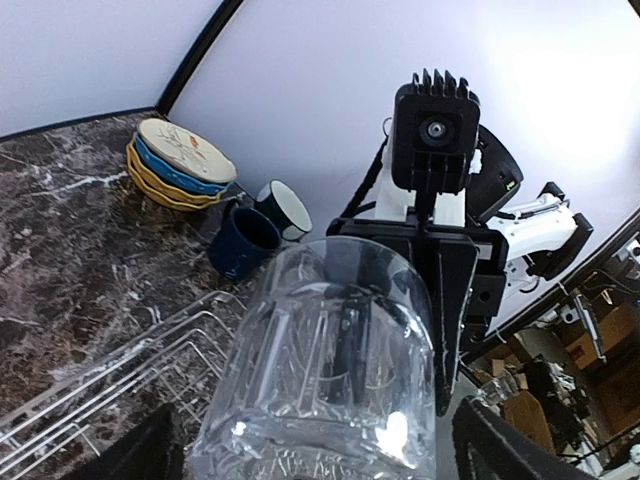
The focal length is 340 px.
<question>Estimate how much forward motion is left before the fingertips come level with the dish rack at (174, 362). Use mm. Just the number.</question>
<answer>213</answer>
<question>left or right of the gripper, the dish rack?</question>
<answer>left</answer>
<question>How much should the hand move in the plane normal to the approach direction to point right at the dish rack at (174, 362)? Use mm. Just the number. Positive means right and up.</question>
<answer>[-165, -191]</answer>
